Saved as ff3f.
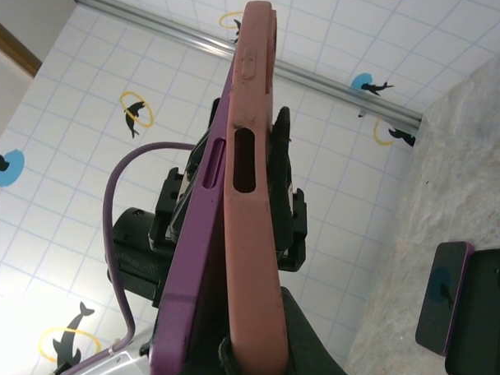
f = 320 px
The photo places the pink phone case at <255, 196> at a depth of 7.5 cm.
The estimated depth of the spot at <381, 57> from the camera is 67.4 cm.
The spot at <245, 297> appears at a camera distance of 6.4 cm.
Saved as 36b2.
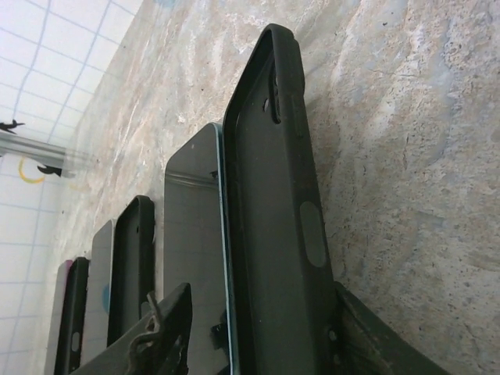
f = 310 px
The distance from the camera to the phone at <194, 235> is 18.1 cm.
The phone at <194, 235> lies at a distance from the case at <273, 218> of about 7.1 cm.
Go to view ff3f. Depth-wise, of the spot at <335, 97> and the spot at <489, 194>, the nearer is the spot at <489, 194>.
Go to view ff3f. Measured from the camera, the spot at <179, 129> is 80.6 cm away.
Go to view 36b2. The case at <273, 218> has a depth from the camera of 12.7 cm.
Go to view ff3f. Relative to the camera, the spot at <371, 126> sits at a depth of 82.2 cm.
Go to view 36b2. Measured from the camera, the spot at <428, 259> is 9.2 cm away.
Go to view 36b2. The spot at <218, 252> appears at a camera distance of 15.8 cm.
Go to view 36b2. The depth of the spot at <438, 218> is 9.2 cm.
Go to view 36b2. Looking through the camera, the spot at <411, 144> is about 10.3 cm away.
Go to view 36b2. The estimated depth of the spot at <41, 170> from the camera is 77.3 cm.
